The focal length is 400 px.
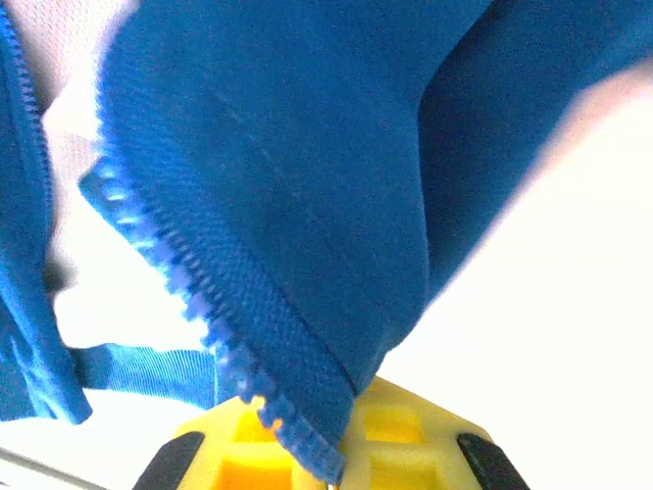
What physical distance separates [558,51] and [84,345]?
243mm

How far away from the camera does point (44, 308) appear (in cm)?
19.6

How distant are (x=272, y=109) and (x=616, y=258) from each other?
12.3 cm

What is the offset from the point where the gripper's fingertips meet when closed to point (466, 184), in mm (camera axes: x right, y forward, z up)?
(42, 27, 52)

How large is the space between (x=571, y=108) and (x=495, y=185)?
3.0 cm

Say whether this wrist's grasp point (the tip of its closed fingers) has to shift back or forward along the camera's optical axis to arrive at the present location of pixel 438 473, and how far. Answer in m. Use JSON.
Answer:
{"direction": "back", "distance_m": 0.037}

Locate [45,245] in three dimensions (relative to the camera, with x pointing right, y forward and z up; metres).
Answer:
(-0.133, 0.189, 0.000)

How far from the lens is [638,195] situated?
0.121 m

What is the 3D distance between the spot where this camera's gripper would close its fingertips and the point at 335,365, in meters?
0.035

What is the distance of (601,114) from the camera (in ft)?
0.382

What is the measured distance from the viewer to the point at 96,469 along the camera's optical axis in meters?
0.277

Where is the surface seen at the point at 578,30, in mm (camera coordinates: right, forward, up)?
(67, 104, 57)

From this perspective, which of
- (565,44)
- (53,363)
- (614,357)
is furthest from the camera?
(53,363)

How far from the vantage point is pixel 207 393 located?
207 mm

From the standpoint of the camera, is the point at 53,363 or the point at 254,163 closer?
the point at 254,163

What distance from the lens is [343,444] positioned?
0.199ft

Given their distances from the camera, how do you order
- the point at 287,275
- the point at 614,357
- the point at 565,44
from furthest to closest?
the point at 614,357
the point at 565,44
the point at 287,275

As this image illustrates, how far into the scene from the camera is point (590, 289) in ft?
0.443

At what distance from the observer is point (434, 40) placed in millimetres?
97

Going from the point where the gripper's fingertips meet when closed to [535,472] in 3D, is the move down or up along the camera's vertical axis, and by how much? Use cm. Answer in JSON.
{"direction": "down", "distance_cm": 6.3}

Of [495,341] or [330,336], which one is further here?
[495,341]

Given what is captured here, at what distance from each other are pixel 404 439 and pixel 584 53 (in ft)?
0.355

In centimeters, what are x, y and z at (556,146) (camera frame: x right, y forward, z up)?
(7.2, 12.3, 3.0)

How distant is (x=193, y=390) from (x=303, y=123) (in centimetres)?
18.0

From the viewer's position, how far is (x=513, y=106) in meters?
0.113

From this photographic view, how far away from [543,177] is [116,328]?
0.198 metres

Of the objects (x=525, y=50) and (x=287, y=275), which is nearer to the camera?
(x=287, y=275)
